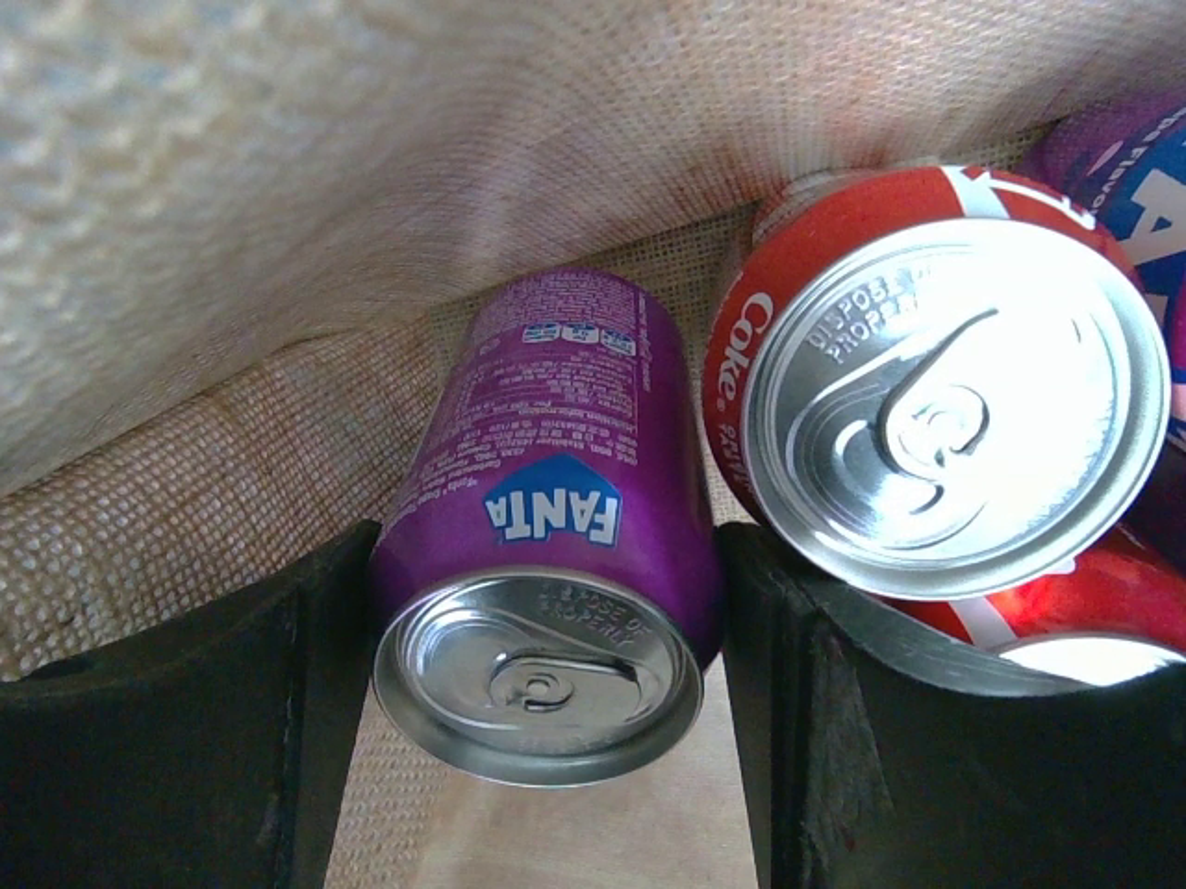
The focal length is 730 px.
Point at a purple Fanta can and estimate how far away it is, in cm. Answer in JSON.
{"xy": [545, 573], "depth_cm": 10.0}
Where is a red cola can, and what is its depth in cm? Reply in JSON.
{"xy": [936, 369], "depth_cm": 9.6}
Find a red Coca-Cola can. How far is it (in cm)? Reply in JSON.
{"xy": [1101, 621], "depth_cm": 11.2}
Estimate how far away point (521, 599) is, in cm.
10.2
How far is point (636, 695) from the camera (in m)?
0.113
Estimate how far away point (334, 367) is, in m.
0.180
